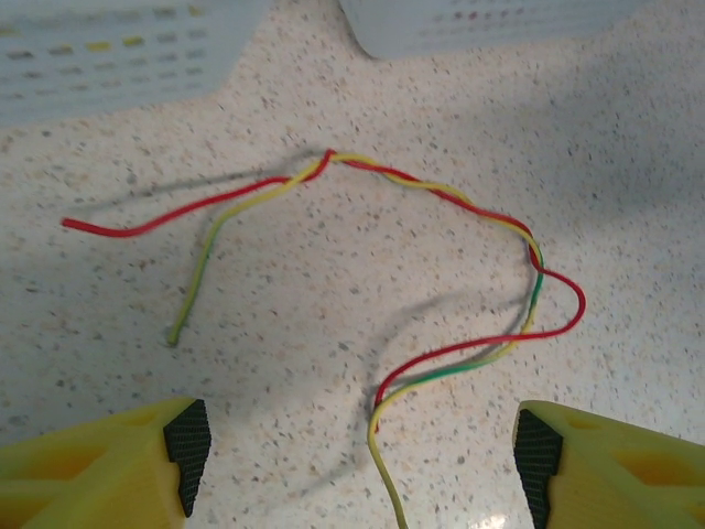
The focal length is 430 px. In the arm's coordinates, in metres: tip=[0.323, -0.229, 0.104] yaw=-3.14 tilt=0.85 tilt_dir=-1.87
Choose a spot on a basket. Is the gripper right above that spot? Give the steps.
Basket: pixel (390, 28)
Spot straight below the gripper: (287, 416)
Gap right in the image ~ 0.033 m
Gap up in the image ~ 0.179 m
Image right, in the arm's axes = (cos(yaw), sin(yaw)) = (cos(-3.14), sin(-3.14)) = (-1.000, -0.002)
Image up, in the arm's axes = (-sin(yaw), cos(yaw)) = (0.002, -1.000)
Move = gap right * image right + gap up * image up = 0.033 * (-1.000, -0.002) + 0.179 * (0.002, -1.000) = (-0.033, -0.179) m
Target = tip + move = (0.323, -0.229) + (-0.033, -0.179) = (0.290, -0.408) m
Distance to move = sqrt((-0.033)**2 + (-0.179)**2) = 0.182 m
Lined up (within 0.02 m)? 0.182 >= 0.02, so no
